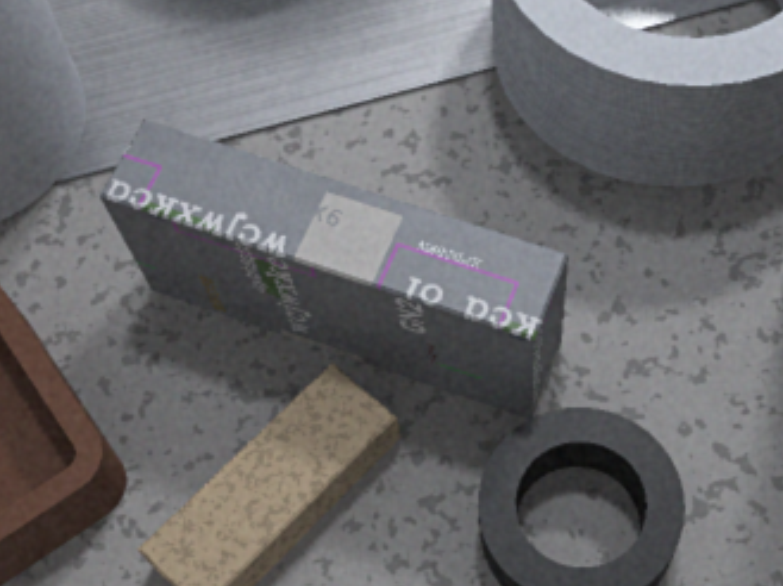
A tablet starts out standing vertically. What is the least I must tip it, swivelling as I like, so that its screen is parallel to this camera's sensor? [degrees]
62
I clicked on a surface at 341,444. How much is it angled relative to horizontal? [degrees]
1
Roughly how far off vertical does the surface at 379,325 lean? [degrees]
0
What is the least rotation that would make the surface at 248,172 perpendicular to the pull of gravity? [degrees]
0
